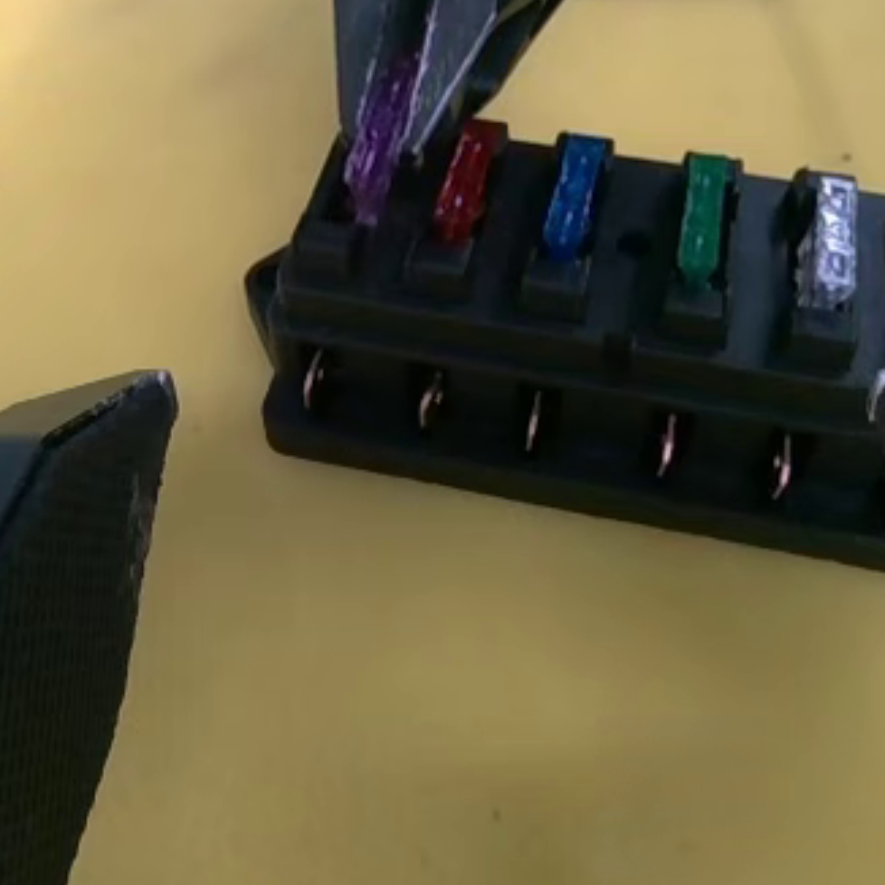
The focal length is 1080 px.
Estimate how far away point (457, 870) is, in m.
0.120
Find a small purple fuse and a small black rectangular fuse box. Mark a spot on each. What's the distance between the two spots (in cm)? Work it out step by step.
Small purple fuse: at (375, 153), depth ≈ 14.0 cm
Small black rectangular fuse box: at (652, 343), depth ≈ 13.4 cm
Difference across the image ≈ 4.3 cm
Depth difference = 14.0 − 13.4 = 0.6 cm
Straight-line distance = √(difference across the image² + depth difference²) = √(4.3² + 0.6²) = 4.3 cm
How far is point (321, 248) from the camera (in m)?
0.136
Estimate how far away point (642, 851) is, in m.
0.120
